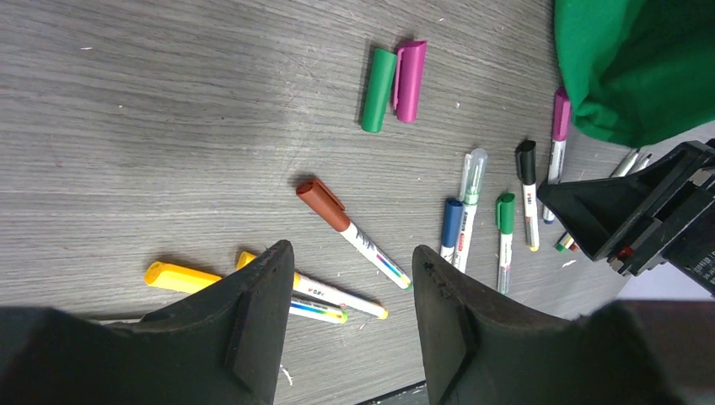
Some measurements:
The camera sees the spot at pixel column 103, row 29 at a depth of 12.7 cm.
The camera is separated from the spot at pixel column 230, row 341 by 7.4 cm.
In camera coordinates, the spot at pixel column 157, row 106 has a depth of 14.7 cm.
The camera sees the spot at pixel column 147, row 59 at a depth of 13.8 cm.
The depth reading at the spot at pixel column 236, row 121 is 16.6 cm.
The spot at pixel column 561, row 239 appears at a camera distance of 40.5 cm.
